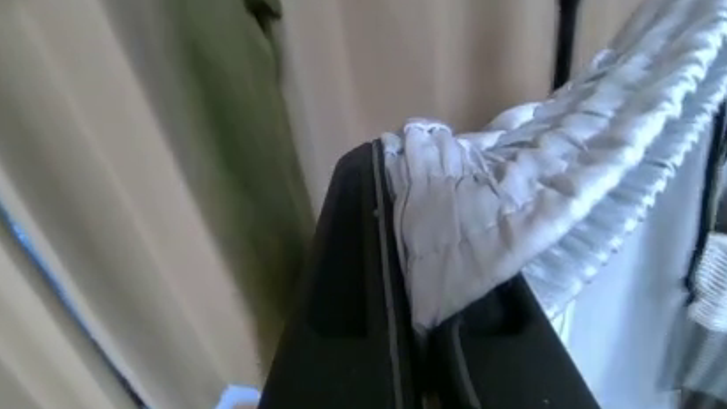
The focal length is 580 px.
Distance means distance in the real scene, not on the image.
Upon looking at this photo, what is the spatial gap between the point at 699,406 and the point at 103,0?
983 mm

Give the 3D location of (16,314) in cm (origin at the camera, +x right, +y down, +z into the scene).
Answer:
(-46.3, 14.7, 75.2)

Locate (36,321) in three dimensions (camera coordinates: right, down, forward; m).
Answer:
(-0.438, 0.157, 0.753)

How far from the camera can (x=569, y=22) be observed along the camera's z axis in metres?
0.941

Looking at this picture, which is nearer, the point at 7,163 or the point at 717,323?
the point at 7,163

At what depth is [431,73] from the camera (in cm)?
87.9

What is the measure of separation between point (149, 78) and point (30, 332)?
401 mm

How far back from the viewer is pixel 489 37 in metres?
0.899

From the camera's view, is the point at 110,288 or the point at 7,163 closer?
the point at 7,163

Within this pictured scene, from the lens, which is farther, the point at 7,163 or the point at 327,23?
the point at 327,23

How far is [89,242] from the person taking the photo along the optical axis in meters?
0.738

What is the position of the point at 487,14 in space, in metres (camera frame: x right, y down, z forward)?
(0.190, -0.292, 0.875)

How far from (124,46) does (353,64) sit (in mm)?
319

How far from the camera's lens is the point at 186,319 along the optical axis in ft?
3.057

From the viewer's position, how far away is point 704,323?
2.559 feet

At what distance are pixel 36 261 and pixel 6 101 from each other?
0.209 metres

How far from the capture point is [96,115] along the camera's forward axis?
2.264ft

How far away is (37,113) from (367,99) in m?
0.441

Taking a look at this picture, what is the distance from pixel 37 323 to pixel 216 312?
0.264 metres

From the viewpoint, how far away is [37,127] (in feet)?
2.119

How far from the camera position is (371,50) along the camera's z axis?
815mm
